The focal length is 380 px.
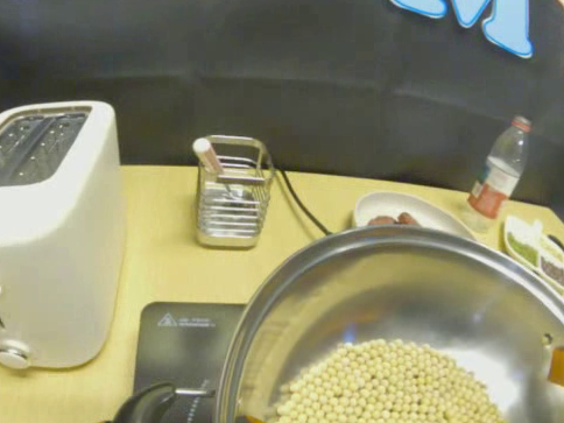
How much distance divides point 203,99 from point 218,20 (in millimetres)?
145

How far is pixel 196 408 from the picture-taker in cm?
19.8

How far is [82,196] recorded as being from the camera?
0.223 meters

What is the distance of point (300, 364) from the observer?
22.1 centimetres

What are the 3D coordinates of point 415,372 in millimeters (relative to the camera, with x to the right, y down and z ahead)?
(107, 125, 240)

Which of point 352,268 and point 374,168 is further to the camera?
point 374,168

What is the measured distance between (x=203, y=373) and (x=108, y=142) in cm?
24.5

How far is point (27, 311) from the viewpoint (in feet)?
0.669

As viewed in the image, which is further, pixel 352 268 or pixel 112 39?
pixel 112 39

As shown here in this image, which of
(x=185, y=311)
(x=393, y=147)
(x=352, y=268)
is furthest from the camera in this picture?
(x=393, y=147)

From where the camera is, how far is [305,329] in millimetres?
227

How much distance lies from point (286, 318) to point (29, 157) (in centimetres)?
24.3

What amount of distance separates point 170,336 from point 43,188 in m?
0.164

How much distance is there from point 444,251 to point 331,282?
0.100 meters

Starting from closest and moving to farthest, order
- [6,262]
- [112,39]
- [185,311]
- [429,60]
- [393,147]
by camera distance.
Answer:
1. [6,262]
2. [185,311]
3. [112,39]
4. [429,60]
5. [393,147]

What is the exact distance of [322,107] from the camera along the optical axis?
0.598m

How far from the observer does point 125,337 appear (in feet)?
1.034

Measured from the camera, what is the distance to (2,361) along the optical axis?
0.708 feet

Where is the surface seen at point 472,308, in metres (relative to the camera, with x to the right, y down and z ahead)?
(0.163, 0.079, 0.270)

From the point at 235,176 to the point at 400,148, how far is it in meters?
0.398

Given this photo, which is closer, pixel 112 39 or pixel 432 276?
pixel 432 276

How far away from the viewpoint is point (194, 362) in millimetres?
256

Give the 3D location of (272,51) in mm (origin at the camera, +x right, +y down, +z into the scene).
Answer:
(2, -273, 519)
